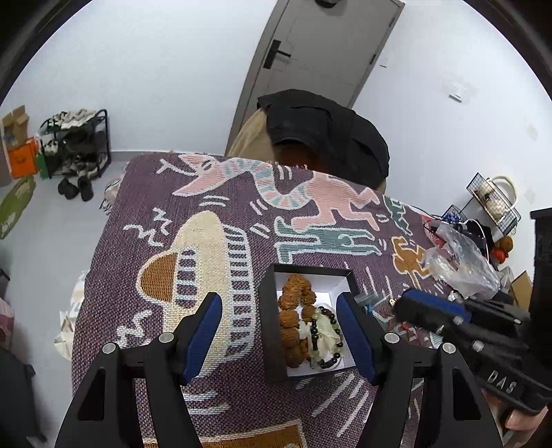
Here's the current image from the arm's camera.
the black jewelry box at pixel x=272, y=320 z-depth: 19 cm
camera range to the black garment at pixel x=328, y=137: 58 cm
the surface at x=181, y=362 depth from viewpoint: 6 cm
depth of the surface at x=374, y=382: 6 cm
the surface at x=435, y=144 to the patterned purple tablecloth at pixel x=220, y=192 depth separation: 48 cm
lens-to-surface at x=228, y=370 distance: 18 cm
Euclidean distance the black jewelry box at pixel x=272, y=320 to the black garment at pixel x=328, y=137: 57 cm
